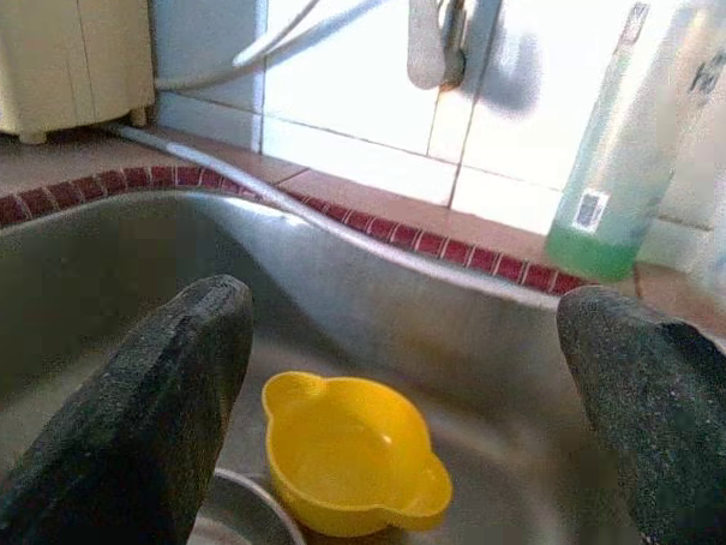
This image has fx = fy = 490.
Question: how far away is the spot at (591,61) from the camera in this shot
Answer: About 33.4 centimeters.

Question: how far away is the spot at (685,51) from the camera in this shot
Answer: About 26.1 centimeters.

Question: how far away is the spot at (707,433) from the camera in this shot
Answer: About 6.0 centimeters.

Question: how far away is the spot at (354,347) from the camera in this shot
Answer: About 39.3 centimeters.

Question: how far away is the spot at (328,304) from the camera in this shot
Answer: About 38.7 centimeters.

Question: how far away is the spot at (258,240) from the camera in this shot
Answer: About 38.9 centimeters.

